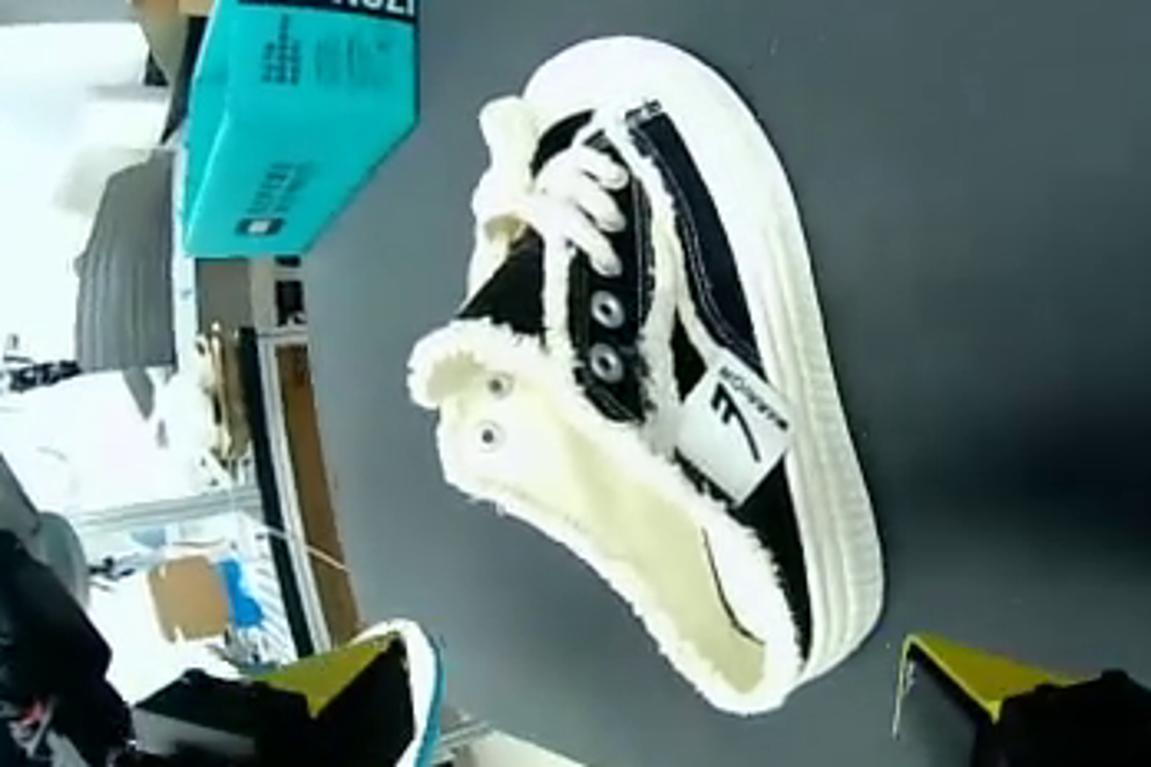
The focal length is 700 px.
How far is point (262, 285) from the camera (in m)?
1.874
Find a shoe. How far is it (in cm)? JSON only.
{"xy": [633, 395], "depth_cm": 19.1}
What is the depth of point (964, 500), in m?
0.202
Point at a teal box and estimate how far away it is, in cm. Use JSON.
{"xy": [302, 97], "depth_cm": 41.0}
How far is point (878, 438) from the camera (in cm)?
22.5
